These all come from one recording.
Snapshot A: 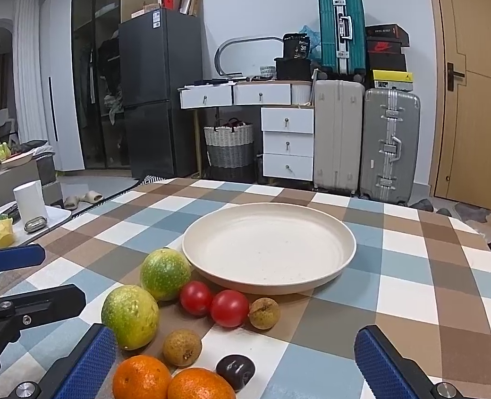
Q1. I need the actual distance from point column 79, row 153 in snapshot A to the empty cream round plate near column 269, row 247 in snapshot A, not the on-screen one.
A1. 337 cm.

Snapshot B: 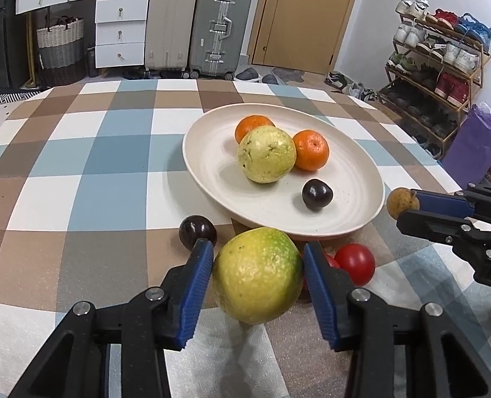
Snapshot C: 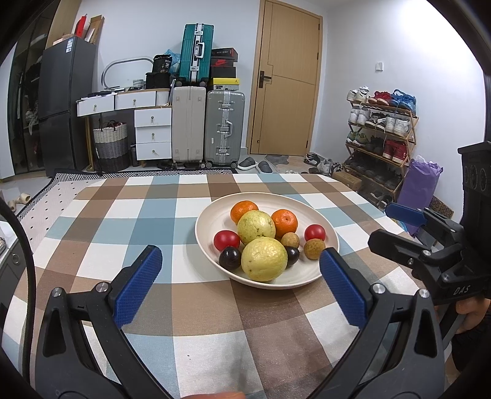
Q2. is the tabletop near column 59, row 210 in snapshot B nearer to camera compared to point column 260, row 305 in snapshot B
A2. Nope.

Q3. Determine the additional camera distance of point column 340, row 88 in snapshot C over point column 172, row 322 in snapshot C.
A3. 180 cm.

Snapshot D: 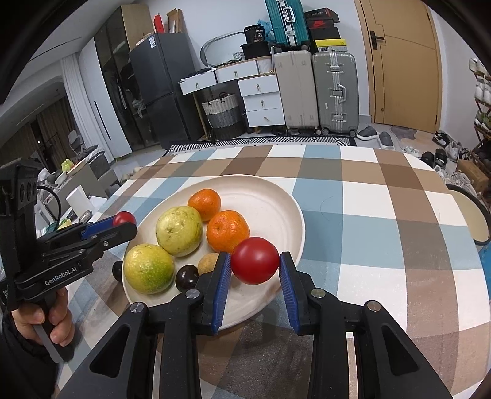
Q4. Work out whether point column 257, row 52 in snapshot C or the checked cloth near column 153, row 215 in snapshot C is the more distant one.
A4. Point column 257, row 52 in snapshot C.

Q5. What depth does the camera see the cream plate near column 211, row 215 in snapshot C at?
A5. 32 cm.

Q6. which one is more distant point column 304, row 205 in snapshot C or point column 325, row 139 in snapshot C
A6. Point column 325, row 139 in snapshot C.

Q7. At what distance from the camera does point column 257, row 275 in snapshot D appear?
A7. 12 cm.

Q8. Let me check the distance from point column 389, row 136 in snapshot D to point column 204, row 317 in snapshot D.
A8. 178 cm.

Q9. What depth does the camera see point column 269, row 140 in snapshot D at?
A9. 165 cm.

